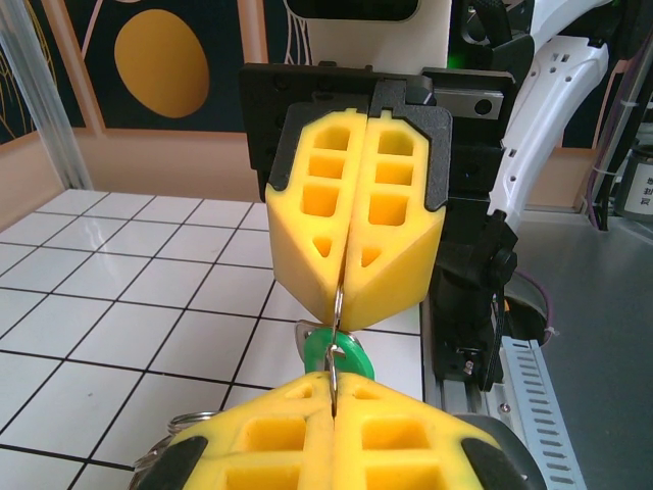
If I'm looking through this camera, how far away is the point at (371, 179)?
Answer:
around 11.3 cm
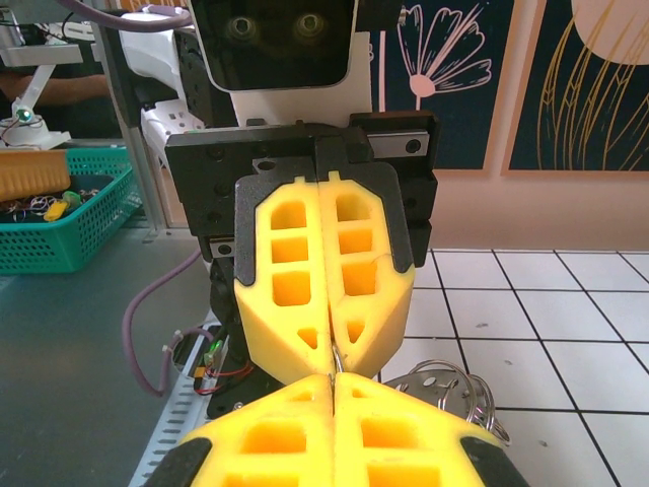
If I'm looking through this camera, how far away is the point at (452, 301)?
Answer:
around 55.4 cm
